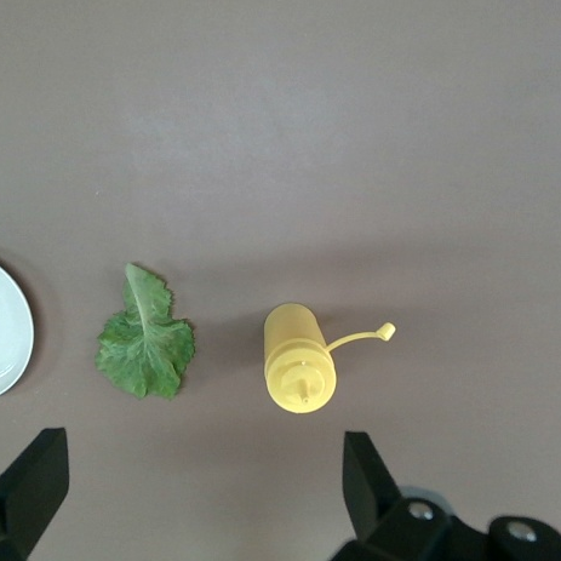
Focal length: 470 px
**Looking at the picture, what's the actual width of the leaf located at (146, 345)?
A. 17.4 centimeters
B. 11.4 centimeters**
B.

